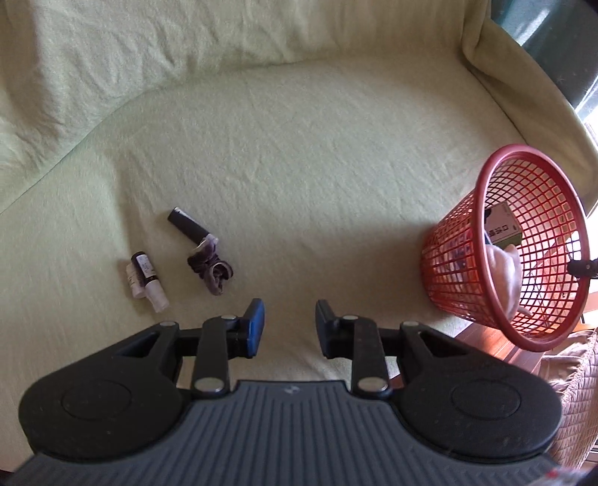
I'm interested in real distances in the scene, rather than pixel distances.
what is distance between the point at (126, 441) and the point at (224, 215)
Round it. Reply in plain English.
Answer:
Somewhere around 34 centimetres.
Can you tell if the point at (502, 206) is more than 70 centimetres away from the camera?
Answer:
no
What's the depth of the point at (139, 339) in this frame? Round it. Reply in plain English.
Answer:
8 centimetres from the camera.
